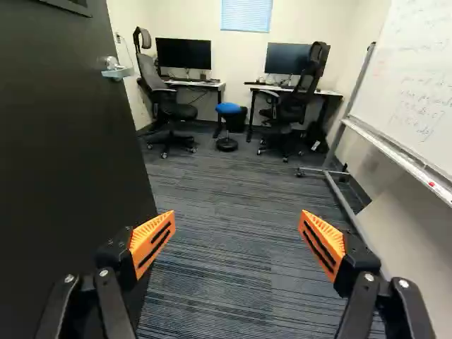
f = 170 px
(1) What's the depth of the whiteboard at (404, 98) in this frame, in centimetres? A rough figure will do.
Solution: 94
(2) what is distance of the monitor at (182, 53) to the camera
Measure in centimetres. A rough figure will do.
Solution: 247
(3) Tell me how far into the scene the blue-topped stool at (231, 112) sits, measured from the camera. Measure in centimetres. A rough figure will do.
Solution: 207
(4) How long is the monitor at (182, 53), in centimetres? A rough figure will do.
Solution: 80
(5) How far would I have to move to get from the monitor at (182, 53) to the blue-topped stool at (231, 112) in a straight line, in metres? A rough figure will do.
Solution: 1.33
